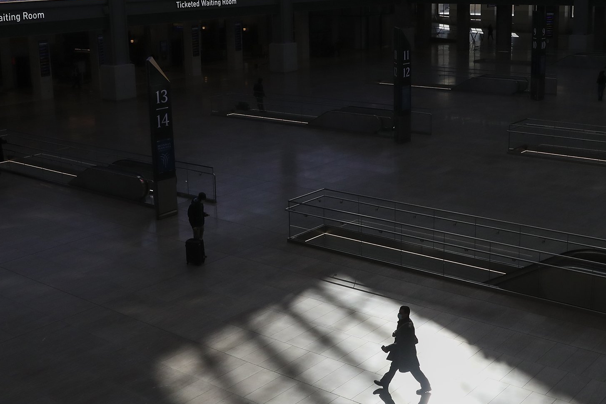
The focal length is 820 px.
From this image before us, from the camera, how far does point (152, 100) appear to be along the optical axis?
59.3 feet

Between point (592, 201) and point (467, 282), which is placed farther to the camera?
point (592, 201)

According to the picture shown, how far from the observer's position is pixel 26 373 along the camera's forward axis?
38.3 feet

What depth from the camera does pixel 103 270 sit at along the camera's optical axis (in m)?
15.8

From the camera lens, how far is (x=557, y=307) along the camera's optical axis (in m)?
13.9

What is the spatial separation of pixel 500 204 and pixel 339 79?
75.4 feet

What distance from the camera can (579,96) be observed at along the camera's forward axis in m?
35.8

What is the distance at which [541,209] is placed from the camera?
19.4 metres

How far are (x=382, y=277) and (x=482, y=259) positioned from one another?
1.99 meters

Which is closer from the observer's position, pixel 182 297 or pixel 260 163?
pixel 182 297

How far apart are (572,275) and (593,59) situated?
3512 cm

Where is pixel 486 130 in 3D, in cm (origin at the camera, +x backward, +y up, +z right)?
(-2877, 247, 626)

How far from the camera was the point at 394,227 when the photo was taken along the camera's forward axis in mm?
17171

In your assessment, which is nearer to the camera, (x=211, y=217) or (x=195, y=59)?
(x=211, y=217)

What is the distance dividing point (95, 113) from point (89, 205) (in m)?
13.9

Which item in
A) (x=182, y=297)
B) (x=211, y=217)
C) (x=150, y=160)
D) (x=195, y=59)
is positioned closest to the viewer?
(x=182, y=297)

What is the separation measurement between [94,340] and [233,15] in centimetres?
3171

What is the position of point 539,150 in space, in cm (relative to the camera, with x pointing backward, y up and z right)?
(-2569, 157, 718)

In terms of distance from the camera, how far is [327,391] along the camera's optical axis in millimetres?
11211

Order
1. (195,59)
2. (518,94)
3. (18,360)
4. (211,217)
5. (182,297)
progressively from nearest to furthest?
(18,360), (182,297), (211,217), (518,94), (195,59)

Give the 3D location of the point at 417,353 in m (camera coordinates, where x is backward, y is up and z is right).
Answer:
(-12.33, -2.21, 1.66)

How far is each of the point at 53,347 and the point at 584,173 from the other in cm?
1574

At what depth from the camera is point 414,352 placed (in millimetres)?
10888
